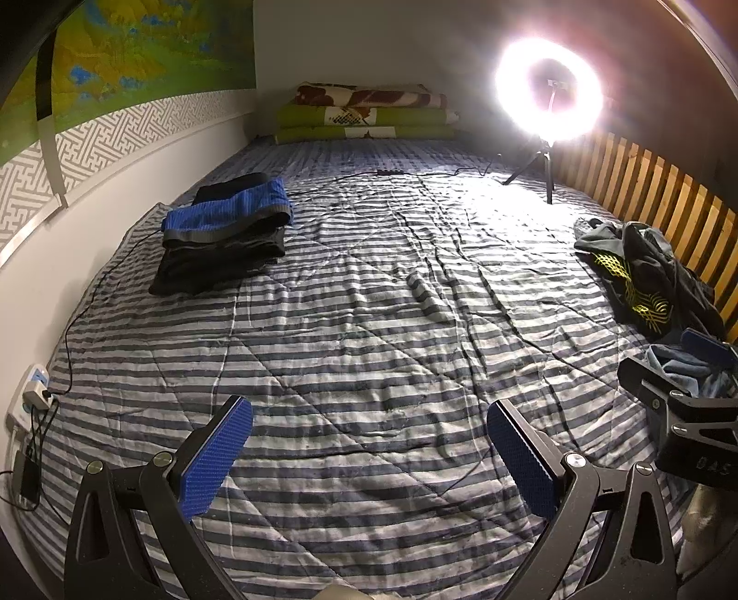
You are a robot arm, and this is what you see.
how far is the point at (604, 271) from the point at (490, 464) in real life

The point at (490, 464) and the point at (604, 271) are 0.402 m apart.

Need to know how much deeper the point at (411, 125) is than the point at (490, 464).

The front-to-back separation from the point at (490, 464) back to the point at (411, 125) is 0.947 m.

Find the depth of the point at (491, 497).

The point at (491, 497) sits 0.185 m from the camera.

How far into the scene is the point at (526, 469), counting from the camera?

Measured from the camera, the point at (526, 469) is 0.071 m away.

